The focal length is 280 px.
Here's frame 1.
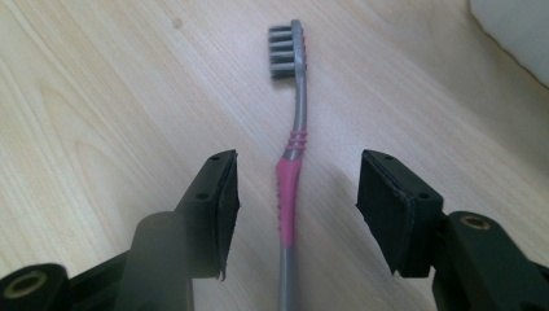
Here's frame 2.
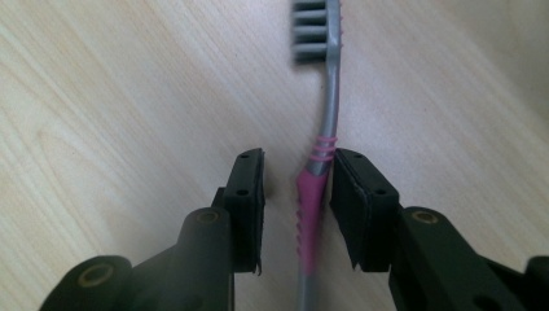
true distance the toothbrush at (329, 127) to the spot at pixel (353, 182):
2.3 cm
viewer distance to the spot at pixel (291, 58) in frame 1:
13.4 cm
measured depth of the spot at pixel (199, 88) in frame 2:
11.1 cm
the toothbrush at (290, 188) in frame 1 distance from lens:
12.3 cm
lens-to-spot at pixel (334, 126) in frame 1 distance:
13.6 cm
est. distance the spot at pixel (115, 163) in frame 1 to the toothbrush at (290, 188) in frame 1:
9.0 cm
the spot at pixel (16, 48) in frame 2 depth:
11.2 cm
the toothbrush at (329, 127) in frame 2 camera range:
9.1 cm
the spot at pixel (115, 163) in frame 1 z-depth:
14.3 cm
